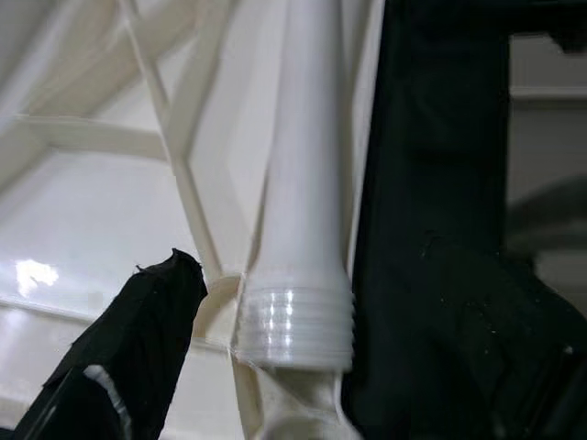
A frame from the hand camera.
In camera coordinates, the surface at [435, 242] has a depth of 0.095 m.
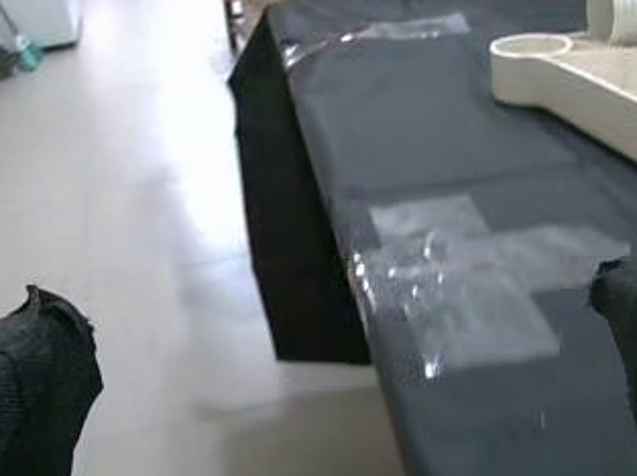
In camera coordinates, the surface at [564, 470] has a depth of 0.276 m.
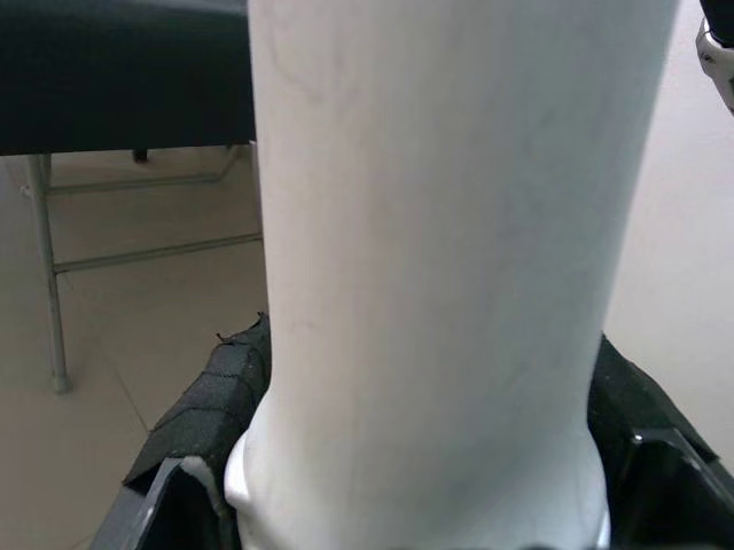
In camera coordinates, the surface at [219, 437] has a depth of 0.064 m.
